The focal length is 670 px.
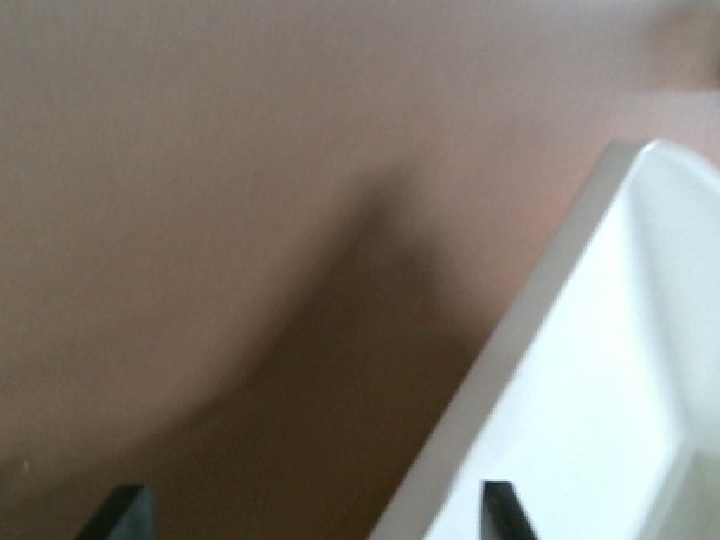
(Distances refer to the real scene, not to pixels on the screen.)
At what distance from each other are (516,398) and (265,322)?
85mm

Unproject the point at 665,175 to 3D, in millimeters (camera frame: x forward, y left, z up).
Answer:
(206, -95, 29)

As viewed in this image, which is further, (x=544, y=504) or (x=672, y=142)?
(x=672, y=142)

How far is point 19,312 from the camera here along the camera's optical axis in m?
0.155

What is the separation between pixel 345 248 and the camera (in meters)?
0.230

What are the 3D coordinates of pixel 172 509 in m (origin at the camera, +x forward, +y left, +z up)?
(0.206, 0.057, -0.073)

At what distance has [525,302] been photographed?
175mm

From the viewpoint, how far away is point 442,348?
292 millimetres

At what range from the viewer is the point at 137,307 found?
0.178 metres

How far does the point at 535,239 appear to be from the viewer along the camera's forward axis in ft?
1.077

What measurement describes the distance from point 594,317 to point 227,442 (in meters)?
0.131

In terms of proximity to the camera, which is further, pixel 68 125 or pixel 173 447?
pixel 173 447

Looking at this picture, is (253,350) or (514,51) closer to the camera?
(253,350)

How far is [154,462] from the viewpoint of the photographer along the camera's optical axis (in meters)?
0.196

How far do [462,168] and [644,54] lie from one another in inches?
6.65

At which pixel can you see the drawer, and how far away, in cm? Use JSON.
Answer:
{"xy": [632, 350], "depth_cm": 26.6}

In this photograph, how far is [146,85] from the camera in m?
0.163

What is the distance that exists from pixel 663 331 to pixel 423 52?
151 millimetres
